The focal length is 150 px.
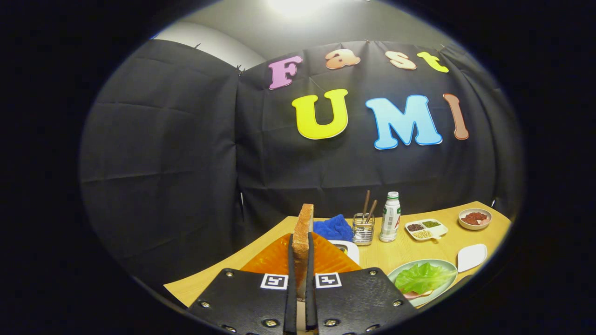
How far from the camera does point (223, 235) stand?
789 mm

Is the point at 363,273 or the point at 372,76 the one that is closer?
the point at 363,273

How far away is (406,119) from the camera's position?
54.6cm

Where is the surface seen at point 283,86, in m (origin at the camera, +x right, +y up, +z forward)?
(-0.119, 0.617, 0.797)

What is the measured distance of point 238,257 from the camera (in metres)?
0.41

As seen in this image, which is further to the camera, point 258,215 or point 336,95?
point 258,215

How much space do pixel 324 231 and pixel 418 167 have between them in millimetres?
527

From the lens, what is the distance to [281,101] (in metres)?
0.80

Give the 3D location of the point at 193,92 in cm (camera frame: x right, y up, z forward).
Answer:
(-63.7, 54.2, 58.4)

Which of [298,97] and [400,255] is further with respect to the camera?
[298,97]

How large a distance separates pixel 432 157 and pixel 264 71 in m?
1.21

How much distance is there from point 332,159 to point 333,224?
1.136 feet

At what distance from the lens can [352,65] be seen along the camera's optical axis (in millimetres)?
624

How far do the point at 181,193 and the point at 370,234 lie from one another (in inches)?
33.88

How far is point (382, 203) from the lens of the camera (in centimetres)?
63.1

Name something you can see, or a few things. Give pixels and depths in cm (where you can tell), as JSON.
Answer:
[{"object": "orange mat", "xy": [272, 260], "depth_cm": 9.0}, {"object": "pale green plate", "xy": [449, 266]}, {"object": "divided seed dish", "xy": [426, 229], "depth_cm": 39.5}, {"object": "blue cloth", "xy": [332, 228], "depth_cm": 49.9}, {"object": "pinkish slice", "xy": [410, 295]}, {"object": "white bottle", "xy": [390, 216], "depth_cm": 40.7}]

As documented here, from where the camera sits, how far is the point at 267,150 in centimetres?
84.1

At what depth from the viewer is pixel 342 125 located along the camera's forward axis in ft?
2.23
